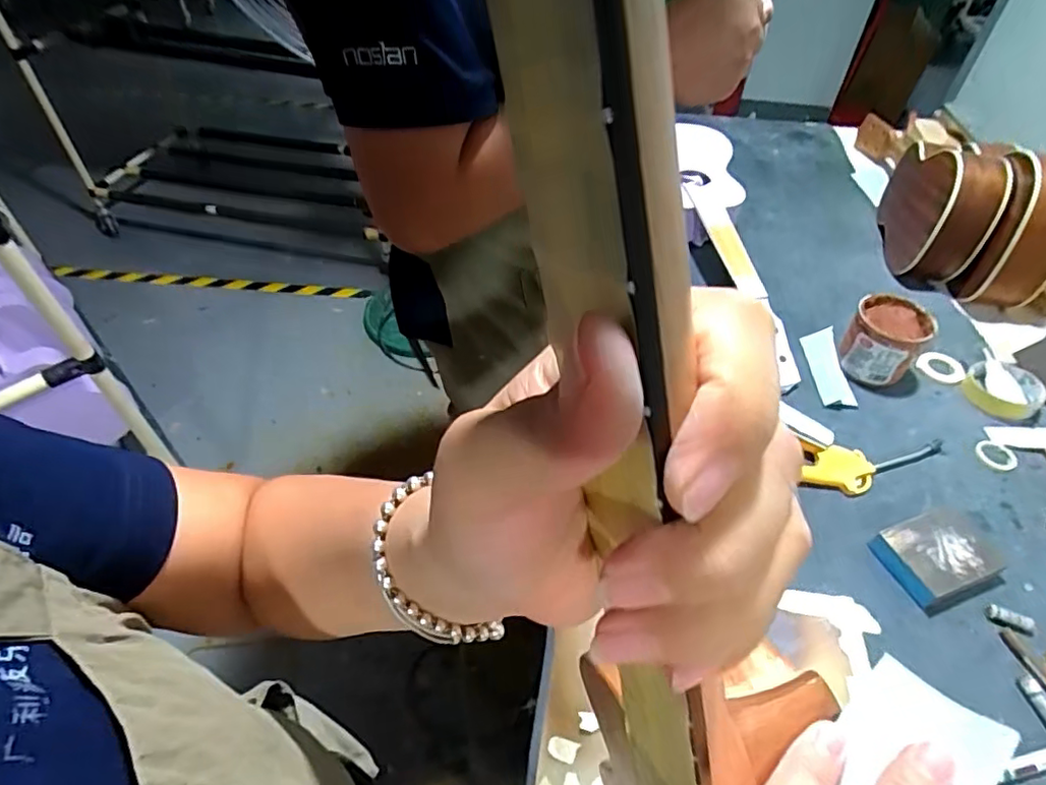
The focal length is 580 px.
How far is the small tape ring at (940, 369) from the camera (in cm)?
74.1
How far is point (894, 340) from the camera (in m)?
0.673
